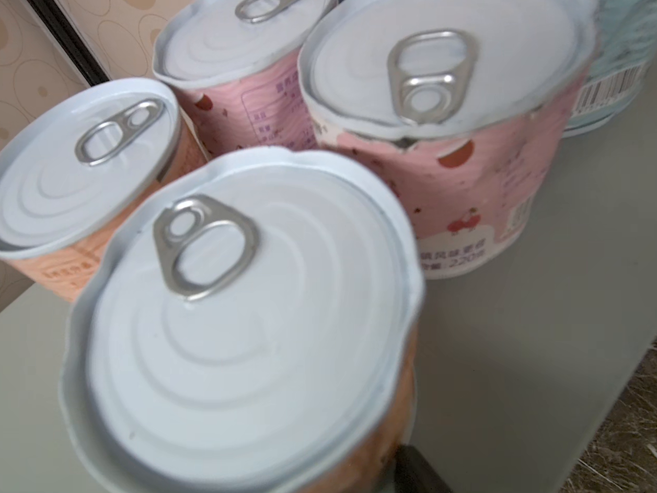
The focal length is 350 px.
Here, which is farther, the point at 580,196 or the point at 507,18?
the point at 580,196

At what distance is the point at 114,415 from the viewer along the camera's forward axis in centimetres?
5.9

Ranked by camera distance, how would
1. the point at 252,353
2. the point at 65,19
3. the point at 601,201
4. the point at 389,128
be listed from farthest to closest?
the point at 65,19
the point at 601,201
the point at 389,128
the point at 252,353

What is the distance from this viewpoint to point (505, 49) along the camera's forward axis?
0.094 meters

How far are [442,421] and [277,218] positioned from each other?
0.075 metres

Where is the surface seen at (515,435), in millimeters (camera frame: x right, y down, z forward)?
(50, 49, 101)

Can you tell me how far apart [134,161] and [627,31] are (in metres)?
0.162

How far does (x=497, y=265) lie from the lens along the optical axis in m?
0.130

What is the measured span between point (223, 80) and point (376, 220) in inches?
3.04

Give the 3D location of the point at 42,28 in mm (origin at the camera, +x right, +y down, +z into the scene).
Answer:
(-553, -392, 634)

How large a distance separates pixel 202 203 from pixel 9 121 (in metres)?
0.794

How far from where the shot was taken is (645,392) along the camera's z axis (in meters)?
0.408

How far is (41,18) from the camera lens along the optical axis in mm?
623

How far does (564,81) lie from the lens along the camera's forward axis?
85 mm

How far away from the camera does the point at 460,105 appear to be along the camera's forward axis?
0.286 feet

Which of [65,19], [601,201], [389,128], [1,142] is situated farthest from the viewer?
[65,19]

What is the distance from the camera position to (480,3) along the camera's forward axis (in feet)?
0.352

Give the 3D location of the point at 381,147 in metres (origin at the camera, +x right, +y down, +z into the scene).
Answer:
(0.012, -0.023, 0.090)

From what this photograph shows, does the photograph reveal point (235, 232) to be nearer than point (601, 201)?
Yes

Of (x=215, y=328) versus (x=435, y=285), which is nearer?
(x=215, y=328)

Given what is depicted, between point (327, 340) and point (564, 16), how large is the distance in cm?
9.5

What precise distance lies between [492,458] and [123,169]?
13.1 cm

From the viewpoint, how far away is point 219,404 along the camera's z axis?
57mm
